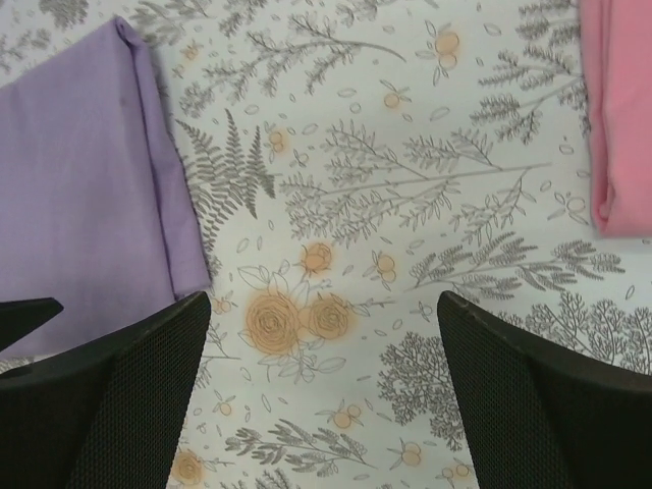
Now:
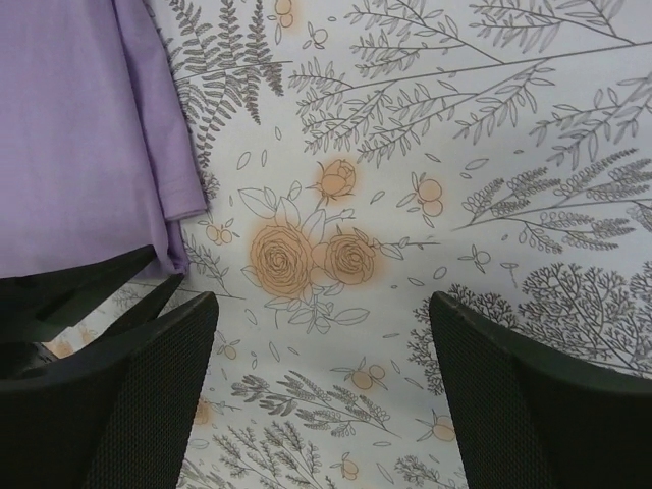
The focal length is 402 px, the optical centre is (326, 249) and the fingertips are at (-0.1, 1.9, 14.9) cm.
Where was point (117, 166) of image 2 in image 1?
[136, 253]
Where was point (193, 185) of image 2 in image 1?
[199, 266]
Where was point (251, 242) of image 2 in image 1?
[247, 310]
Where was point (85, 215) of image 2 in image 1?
[100, 294]
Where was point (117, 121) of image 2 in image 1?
[140, 217]
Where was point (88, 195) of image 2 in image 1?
[106, 276]
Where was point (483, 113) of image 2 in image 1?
[417, 210]
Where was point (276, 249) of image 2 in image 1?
[269, 314]
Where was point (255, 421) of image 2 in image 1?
[247, 473]
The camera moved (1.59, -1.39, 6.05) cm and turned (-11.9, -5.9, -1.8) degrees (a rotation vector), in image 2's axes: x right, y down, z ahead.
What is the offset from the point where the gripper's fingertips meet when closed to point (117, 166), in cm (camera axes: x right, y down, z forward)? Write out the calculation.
Match in image 1: (136, 253)
Lens distortion: small
With the camera's turn undone = (136, 253) rotated by (11.9, 5.9, 1.8) degrees = (182, 165)
Disparity in x = 182 - 117 = 65 px
Pixels from centre = 182 - 326 = -144 px
Depth = (focal length * move right - pixels from centre * move ahead) / disparity = (402 * 1.59 - (-144) * 6.05) / 65 = (639.18 - (-871.2)) / 65 = 1510.38 / 65 = 23.2 cm
Right of the camera = (x - centre x) * depth / focal length = (117 - 326) * 23.2 / 402 = -12.1 cm
Down from the camera = (y - centre y) * depth / focal length = (166 - 249) * 23.2 / 402 = -4.8 cm
From the fingertips = (right, down, depth) - fingertips = (-12.1, -4.8, 23.2) - (-0.1, 1.9, 14.9) = (-12.0, -6.7, 8.3) cm
Would the fingertips close on that exact spot? no
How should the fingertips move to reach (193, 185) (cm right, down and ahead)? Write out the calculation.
Match in image 1: (199, 266)
Lens distortion: small
With the camera's turn undone = (199, 266) rotated by (11.9, 5.9, 1.8) degrees = (243, 179)
Disparity in x = 243 - 193 = 50 px
Pixels from centre = 243 - 326 = -83 px
Depth = (focal length * move right - pixels from centre * move ahead) / disparity = (402 * 1.59 - (-83) * 6.05) / 50 = (639.18 - (-502.15)) / 50 = 1141.33 / 50 = 22.8 cm
Right of the camera = (x - centre x) * depth / focal length = (193 - 326) * 22.8 / 402 = -7.5 cm
Down from the camera = (y - centre y) * depth / focal length = (185 - 249) * 22.8 / 402 = -3.6 cm
From the fingertips = (right, down, depth) - fingertips = (-7.5, -3.6, 22.8) - (-0.1, 1.9, 14.9) = (-7.4, -5.5, 7.9) cm
Would the fingertips close on that exact spot? no
